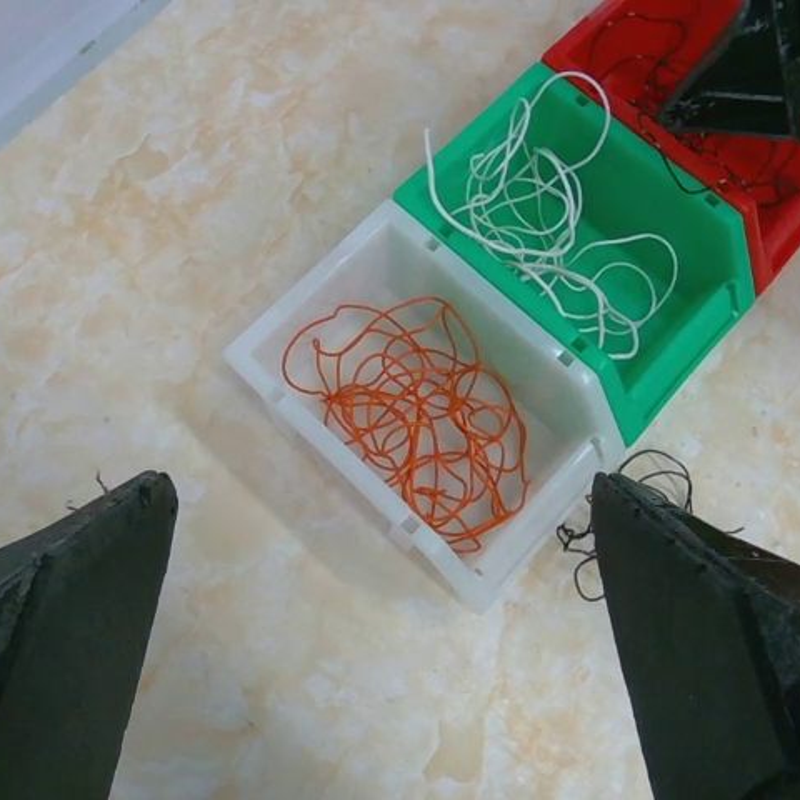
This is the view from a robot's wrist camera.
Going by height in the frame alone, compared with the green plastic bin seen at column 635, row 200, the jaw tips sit lower.
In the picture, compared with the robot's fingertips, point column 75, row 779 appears lower.
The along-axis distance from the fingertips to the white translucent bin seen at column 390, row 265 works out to 23 centimeters.
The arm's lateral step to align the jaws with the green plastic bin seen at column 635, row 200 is 15 centimeters to the right.
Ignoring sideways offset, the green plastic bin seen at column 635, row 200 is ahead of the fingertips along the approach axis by 27 centimeters.
